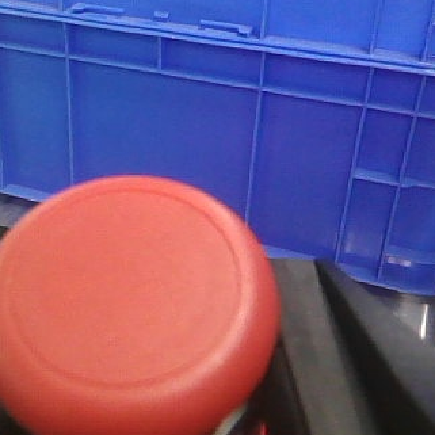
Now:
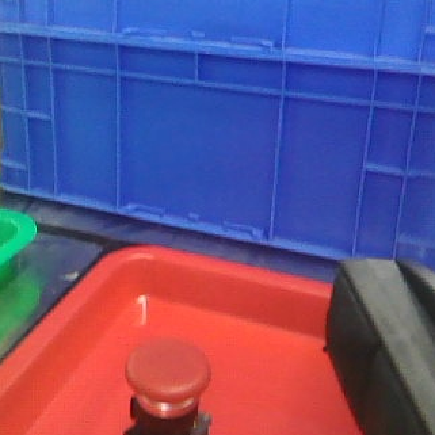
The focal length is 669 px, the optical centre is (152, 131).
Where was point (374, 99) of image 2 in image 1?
[368, 100]
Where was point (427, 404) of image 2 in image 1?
on the gripper
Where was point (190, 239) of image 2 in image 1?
hidden
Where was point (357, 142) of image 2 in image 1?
[345, 146]
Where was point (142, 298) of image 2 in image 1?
hidden
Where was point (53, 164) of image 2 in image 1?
out of view
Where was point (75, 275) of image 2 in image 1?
hidden
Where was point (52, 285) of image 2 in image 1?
out of view
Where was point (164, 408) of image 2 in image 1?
out of view
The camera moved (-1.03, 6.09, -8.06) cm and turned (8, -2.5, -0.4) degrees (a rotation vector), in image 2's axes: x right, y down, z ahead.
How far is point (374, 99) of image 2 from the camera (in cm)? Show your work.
In image 1: (368, 100)
Lens distortion: small
Corrected for the turn = (368, 100) rotated by (-8, 2.5, 0.4) degrees = (401, 196)
Shift in y = 196 - 99 = 97 px
Pixels from centre = 196 - 131 = 65 px
Depth = (focal length * move down - pixels from centre * move ahead) / shift = (669 * 6.09 - 65 * (-8.06)) / 97 = (4074.21 - (-523.9)) / 97 = 4598.11 / 97 = 47.4 cm
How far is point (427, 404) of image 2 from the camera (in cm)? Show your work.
In image 1: it moves with the camera, so can't triangulate
Depth ~ 8.2 cm
